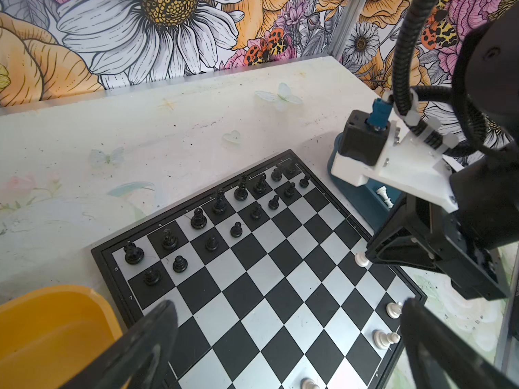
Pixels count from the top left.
- How far must the end effector travel sideways and vertically to aim directly at the yellow tray at 37,339 (cm)? Format: JSON Positive means right and down.
- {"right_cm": -23.0, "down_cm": 12.7}
- In the wrist view, how should the gripper be shifted to sit in line with the white pawn at 384,339 (cm)? Format: JSON Count right and down as positive.
- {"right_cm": 12.0, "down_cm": 20.5}
- Is the board at 276,300 beyond where the jaws end up after a 30 cm advance along their pointing direction? Format: JSON
- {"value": false}
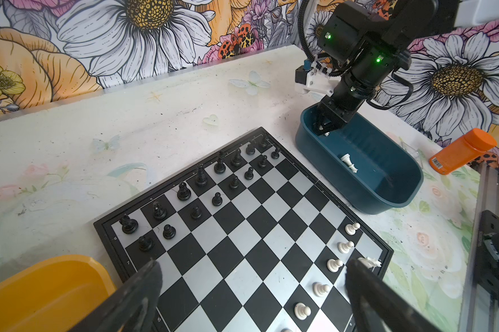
- Is the blue tray at 383,186 beyond where the jaws end up after a 40 cm advance along their pointing direction? Format: JSON
- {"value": false}
